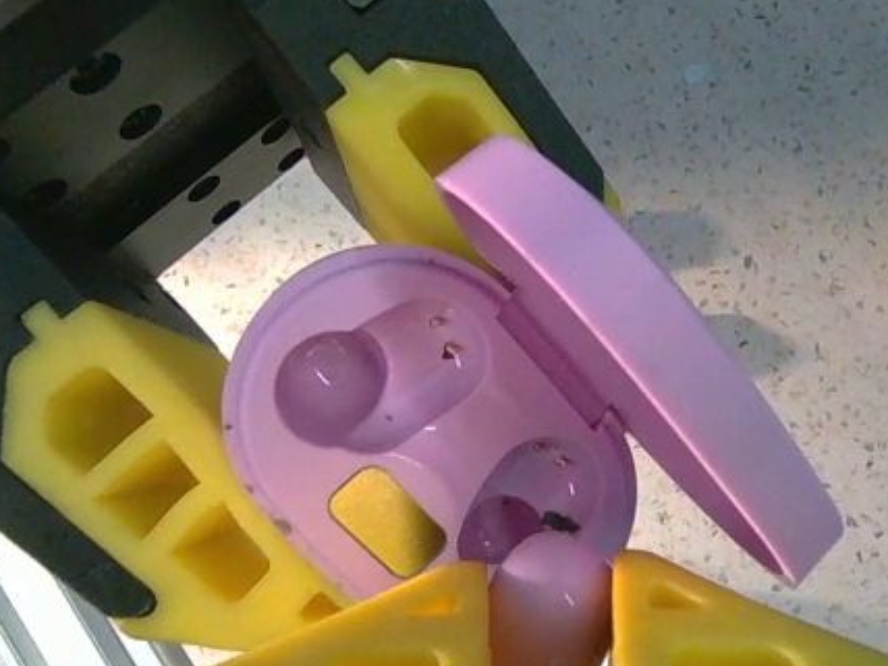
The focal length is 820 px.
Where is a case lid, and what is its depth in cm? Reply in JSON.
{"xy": [588, 283], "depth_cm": 7.0}
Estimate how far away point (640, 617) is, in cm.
7.5
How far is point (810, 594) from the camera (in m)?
0.28
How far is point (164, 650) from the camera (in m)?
0.30
